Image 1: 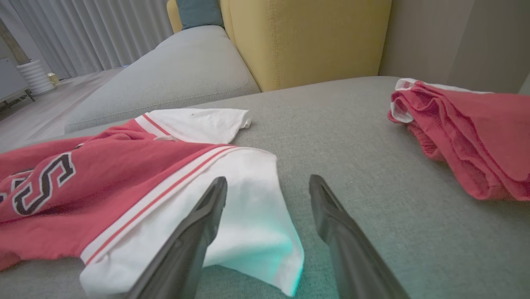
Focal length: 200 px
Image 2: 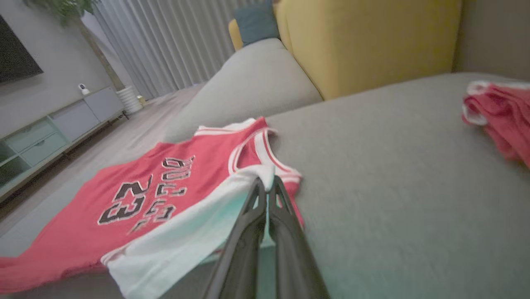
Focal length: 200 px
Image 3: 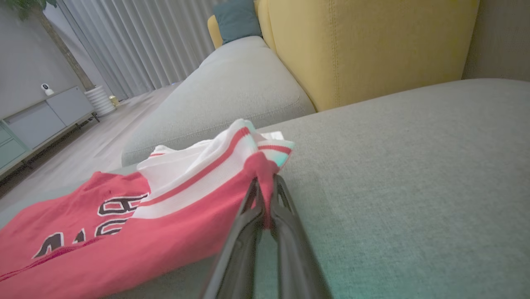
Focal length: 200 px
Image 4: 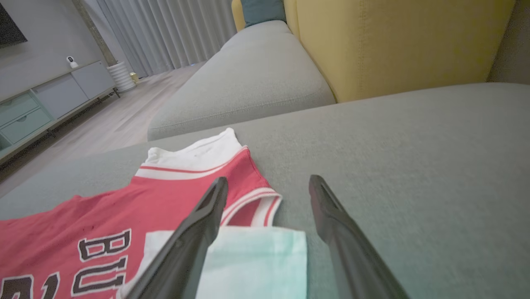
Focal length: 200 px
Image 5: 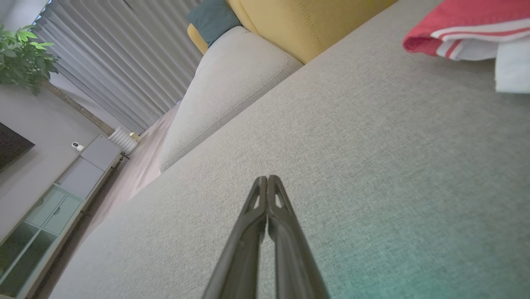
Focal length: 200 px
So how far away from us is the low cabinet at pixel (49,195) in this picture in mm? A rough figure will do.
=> 1863 mm
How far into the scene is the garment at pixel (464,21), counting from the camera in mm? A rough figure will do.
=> 129 mm
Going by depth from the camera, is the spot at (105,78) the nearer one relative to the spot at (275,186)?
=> no
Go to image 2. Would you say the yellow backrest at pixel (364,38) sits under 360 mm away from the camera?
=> no
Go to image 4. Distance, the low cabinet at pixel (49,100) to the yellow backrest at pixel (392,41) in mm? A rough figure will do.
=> 2801 mm
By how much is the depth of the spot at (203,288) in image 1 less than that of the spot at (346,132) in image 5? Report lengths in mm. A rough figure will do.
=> 57 mm
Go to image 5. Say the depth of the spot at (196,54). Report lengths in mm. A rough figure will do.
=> 3241 mm
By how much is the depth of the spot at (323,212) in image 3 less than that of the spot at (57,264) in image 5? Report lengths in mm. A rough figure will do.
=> 1551 mm
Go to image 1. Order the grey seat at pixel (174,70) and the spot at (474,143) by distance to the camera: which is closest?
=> the spot at (474,143)
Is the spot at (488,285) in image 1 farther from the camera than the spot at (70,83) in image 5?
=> no
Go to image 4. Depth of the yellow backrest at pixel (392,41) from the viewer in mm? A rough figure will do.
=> 378 mm
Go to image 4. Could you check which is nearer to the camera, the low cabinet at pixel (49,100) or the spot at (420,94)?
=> the spot at (420,94)
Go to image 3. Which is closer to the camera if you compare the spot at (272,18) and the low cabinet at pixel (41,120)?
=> the spot at (272,18)
